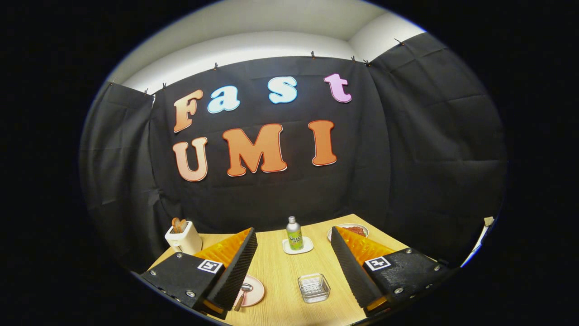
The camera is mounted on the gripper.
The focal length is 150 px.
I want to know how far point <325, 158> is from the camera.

about 87.5 cm

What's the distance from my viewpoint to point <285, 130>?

about 82.7 cm

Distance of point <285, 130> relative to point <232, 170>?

about 41.6 cm

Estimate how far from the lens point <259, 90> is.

about 77.3 cm

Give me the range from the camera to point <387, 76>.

about 65.6 cm

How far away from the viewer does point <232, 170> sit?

about 83.3 cm

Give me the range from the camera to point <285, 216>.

about 89.3 cm

